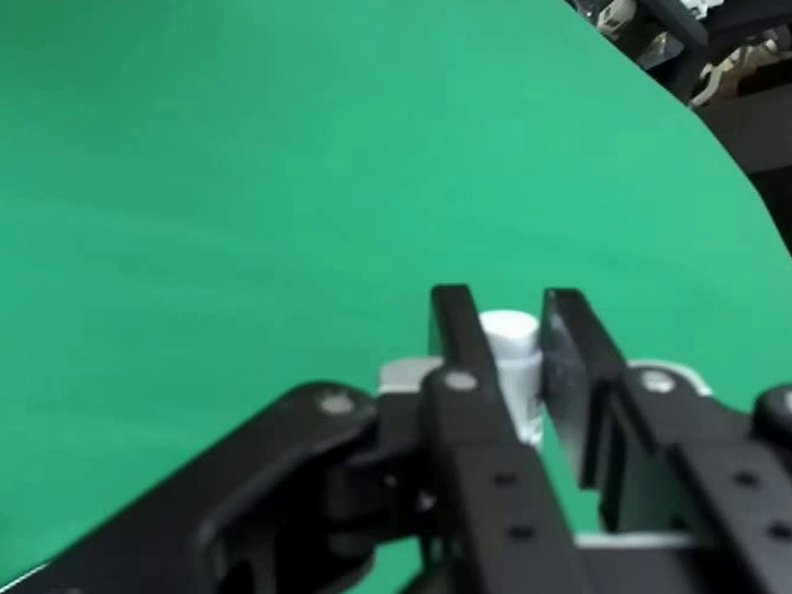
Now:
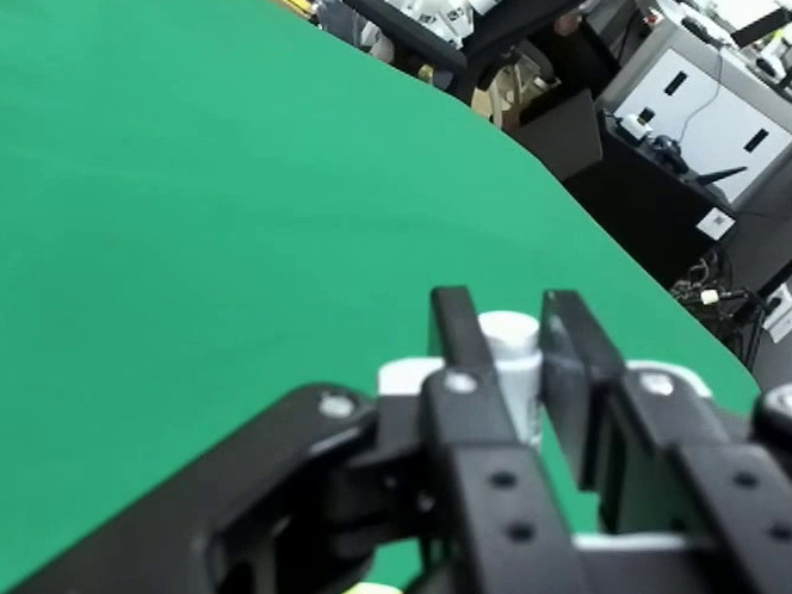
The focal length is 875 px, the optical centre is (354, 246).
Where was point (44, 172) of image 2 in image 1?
[326, 166]
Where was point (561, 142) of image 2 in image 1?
[776, 128]
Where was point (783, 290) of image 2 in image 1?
out of view
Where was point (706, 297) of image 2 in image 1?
out of view
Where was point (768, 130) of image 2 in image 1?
out of view
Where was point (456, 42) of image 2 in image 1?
[700, 10]
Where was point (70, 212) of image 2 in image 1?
[341, 211]
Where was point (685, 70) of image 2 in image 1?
out of view
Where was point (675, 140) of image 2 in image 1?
out of view
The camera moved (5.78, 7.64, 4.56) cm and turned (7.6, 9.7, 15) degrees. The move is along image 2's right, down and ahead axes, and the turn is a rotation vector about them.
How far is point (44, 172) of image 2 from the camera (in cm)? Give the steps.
Same point in image 1: (326, 166)
Lens distortion: small
With the camera's turn undone = (326, 166) rotated by (-7.6, -9.7, -15) degrees = (172, 311)
Shift in y = 311 - 172 = 139 px
Pixels from centre = 311 - 246 = 65 px
Depth = (focal length * move down - pixels from centre * move ahead) / shift = (875 * 7.64 - 65 * 4.56) / 139 = (6685 - 296.4) / 139 = 6388.6 / 139 = 46.0 cm
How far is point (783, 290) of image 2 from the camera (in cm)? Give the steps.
Same point in image 1: out of view, so can't triangulate
Depth by eye ≈ 271.3 cm
